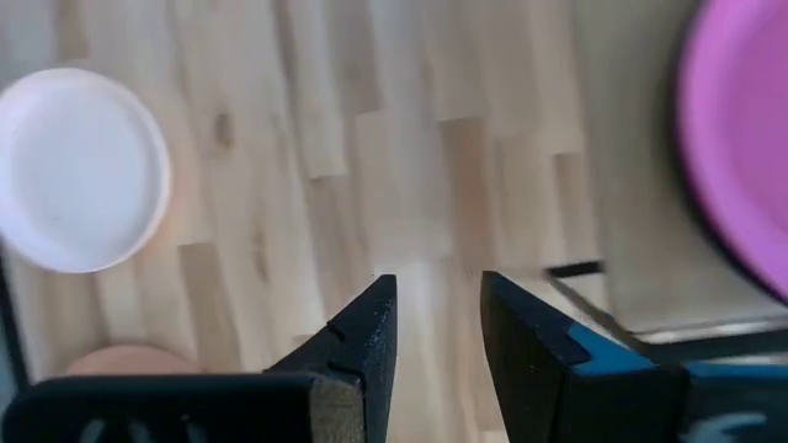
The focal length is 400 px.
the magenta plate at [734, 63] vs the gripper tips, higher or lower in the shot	higher
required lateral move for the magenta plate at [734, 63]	right
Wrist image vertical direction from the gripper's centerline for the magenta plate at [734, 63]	up
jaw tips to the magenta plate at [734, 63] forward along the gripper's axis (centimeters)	9.7
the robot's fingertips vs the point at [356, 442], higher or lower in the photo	higher
